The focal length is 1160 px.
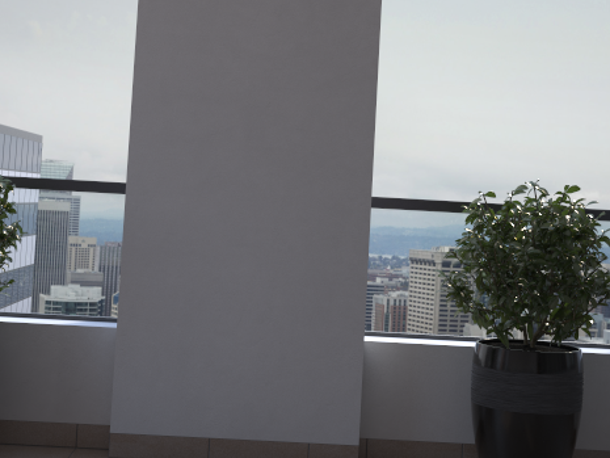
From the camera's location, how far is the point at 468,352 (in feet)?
16.2

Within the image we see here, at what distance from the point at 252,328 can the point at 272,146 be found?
2.43ft

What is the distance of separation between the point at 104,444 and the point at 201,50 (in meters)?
1.67

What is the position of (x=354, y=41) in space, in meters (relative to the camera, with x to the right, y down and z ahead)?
(0.20, -0.77, 4.73)

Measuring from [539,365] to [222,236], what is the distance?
1.34 m

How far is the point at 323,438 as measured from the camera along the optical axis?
15.7 ft

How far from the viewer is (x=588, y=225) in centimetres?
437

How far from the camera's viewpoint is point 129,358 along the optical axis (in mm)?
4744

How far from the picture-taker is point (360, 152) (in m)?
4.75

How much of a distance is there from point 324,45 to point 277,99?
11.6 inches

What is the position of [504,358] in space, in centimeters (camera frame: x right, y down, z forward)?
(76, 49, 452)

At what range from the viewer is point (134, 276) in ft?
15.5

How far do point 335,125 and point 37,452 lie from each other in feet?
5.85

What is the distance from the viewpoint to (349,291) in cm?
476

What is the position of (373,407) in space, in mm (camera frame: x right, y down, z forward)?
(284, 738, 4929)

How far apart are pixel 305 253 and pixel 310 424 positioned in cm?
68

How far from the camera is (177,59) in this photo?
4714 millimetres

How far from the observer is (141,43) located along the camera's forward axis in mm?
4709
